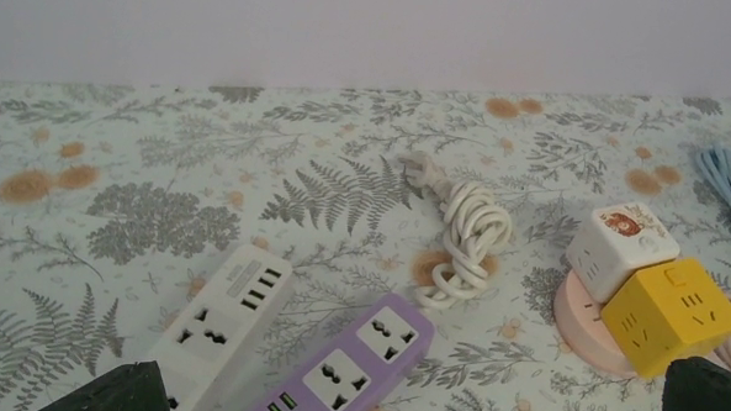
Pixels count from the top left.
The true width of the white cube at [621, 243] is 76 mm.
The distance of the white power strip at [222, 323] from the yellow socket cube at [672, 317] is about 307 mm.
